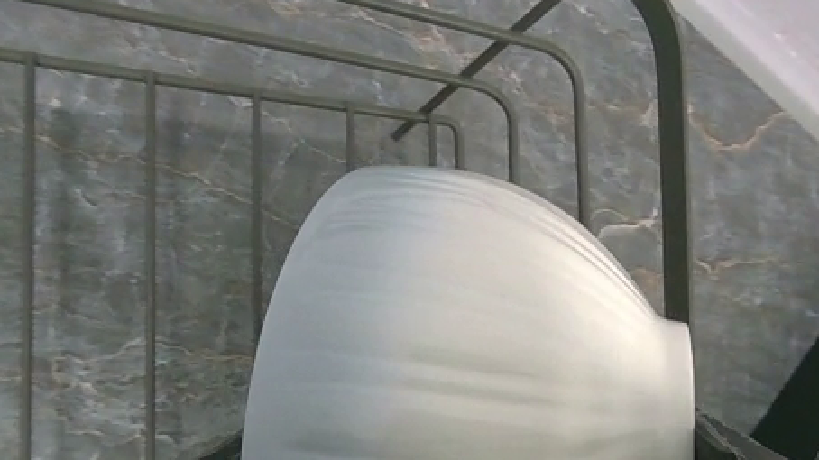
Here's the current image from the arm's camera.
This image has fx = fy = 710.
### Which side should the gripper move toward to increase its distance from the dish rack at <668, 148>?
Left.

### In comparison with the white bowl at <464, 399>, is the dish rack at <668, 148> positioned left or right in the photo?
Right.

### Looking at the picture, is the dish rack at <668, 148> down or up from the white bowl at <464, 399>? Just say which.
Up.

